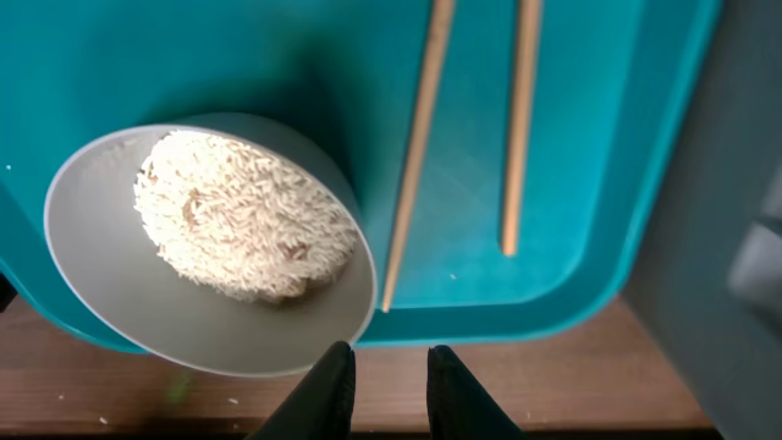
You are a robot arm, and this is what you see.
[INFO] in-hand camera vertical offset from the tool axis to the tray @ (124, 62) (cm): up by 6.0
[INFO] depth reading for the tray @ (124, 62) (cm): 15.1
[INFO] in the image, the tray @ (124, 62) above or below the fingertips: above
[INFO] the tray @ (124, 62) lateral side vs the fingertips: left
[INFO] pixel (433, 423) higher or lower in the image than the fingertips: lower
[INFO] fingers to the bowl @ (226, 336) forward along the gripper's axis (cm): 7.5
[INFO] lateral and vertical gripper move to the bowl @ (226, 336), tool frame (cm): left by 7.9 / down by 6.1
